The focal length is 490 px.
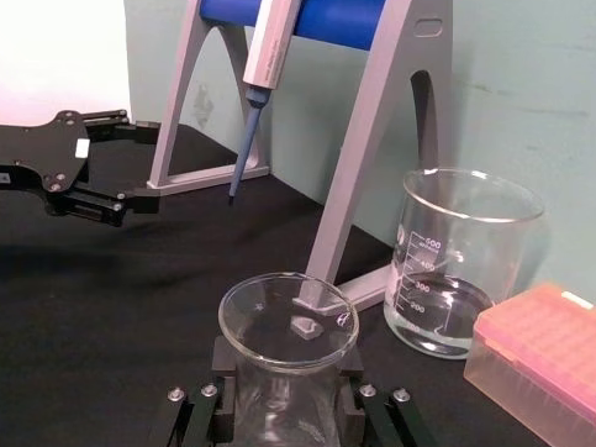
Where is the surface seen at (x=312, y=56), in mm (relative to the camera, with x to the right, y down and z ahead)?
(16, -190, 544)

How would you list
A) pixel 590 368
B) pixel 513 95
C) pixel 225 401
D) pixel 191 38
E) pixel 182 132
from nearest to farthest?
pixel 225 401, pixel 590 368, pixel 513 95, pixel 191 38, pixel 182 132

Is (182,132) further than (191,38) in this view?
Yes

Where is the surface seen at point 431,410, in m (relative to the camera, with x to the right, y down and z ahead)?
(0.085, 0.119, 0.323)

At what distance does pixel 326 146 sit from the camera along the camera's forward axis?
560 mm

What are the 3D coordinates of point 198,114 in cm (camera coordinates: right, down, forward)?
(-16.8, -18.4, 79.9)

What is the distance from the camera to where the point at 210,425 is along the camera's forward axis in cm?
13.2

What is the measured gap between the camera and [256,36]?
37.8 cm

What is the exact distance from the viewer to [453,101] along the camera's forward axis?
0.413 metres

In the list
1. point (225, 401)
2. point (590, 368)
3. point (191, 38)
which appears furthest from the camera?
point (191, 38)

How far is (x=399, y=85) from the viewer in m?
0.325

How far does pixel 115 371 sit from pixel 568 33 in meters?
0.378

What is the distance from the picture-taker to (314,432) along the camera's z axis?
0.146 m

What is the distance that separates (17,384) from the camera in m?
0.300

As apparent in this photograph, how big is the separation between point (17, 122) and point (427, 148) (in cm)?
89.3

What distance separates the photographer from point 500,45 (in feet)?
1.216

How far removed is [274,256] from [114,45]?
752 mm

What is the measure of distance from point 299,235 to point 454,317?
20.0cm

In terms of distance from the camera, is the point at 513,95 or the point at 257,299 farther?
the point at 513,95

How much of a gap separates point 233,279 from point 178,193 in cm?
19.3

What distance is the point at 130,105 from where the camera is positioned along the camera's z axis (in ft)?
3.463

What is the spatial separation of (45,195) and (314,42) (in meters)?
0.343
